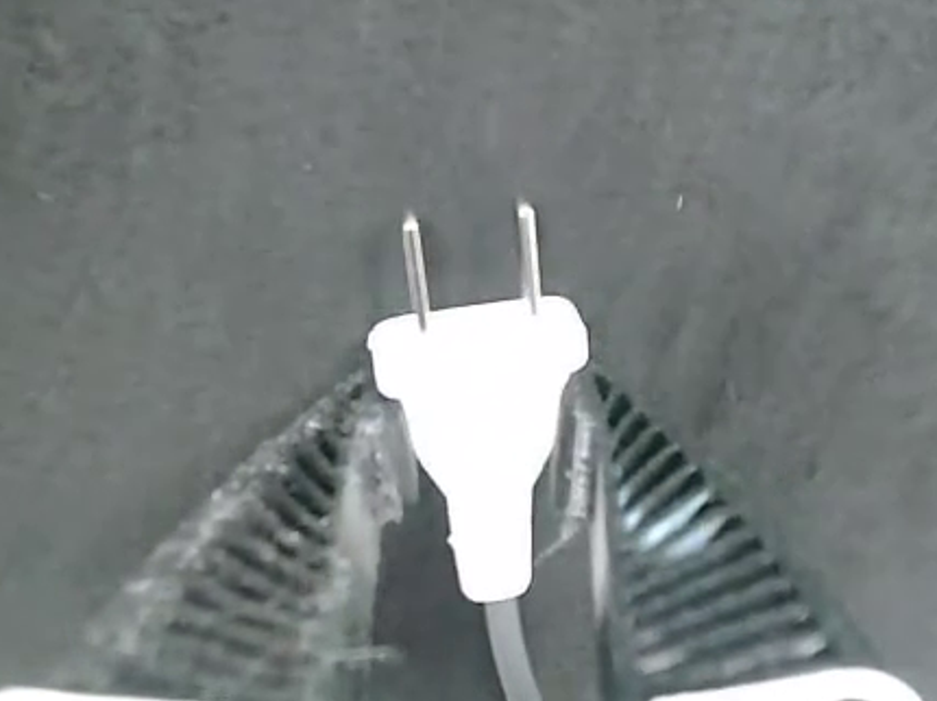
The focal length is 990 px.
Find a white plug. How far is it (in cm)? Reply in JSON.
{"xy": [478, 375], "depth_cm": 11.2}
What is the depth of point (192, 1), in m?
0.104
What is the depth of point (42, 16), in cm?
10.1
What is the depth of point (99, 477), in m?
0.116
